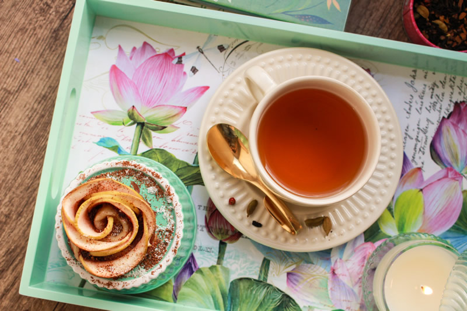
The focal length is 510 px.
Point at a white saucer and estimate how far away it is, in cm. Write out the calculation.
Location: (243, 193)
Opposite edges: (262, 55), (336, 244)
Apparent size = sqrt((336 - 262)**2 + (244 - 55)**2) = 203 px
True size ~ 15.2 cm
Distance from the camera = focal length * true size / apparent size = 510 * 15.2 / 203 = 38.2 cm
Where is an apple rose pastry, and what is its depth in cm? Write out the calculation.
Location: (108, 227)
Opposite edges: (86, 182), (130, 270)
Apparent size = sqrt((130 - 86)**2 + (270 - 182)**2) = 98 px
True size ~ 7.1 cm
Distance from the camera = focal length * true size / apparent size = 510 * 7.1 / 98 = 36.9 cm
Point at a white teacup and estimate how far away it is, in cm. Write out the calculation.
Location: (310, 138)
Opposite edges: (246, 72), (361, 187)
Apparent size = sqrt((361 - 246)**2 + (187 - 72)**2) = 163 px
True size ~ 11.6 cm
Distance from the camera = focal length * true size / apparent size = 510 * 11.6 / 163 = 36.3 cm
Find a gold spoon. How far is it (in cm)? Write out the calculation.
Location: (244, 170)
Opposite edges: (212, 128), (296, 233)
Apparent size = sqrt((296 - 212)**2 + (233 - 128)**2) = 134 px
True size ~ 10.0 cm
Distance from the camera = focal length * true size / apparent size = 510 * 10.0 / 134 = 38.1 cm
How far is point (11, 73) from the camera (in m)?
0.44
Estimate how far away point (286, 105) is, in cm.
36.3
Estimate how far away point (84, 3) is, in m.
0.40
